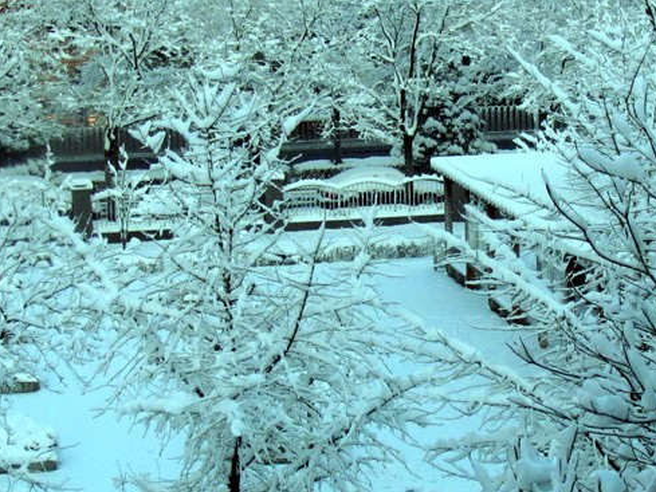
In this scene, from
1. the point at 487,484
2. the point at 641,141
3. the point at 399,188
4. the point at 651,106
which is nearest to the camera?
the point at 487,484

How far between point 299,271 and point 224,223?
1346mm

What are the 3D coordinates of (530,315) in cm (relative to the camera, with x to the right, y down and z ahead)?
(192, 66, 1495)

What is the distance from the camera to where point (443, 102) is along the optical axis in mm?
39923

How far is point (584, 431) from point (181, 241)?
7239 mm

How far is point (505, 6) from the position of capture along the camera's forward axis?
4175 centimetres

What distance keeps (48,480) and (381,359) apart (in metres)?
6.95

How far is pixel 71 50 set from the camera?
168ft

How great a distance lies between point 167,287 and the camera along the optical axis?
565 inches

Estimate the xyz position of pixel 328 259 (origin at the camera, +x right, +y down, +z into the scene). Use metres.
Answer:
(0.00, 0.26, 31.14)

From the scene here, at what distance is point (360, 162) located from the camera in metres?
44.6

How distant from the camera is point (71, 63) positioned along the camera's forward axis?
52.8 metres

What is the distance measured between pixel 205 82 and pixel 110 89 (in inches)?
990

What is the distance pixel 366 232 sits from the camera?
51.0 ft

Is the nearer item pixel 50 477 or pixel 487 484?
pixel 487 484

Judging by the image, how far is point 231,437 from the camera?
13978mm

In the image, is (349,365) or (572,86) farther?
(572,86)

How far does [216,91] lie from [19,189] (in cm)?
812

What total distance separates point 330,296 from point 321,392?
869 millimetres

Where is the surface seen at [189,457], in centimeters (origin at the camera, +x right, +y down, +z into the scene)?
(-126, 193, 1446)

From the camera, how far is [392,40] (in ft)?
129

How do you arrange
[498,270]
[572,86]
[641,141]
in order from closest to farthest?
[641,141] → [498,270] → [572,86]

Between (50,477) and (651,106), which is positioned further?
(50,477)
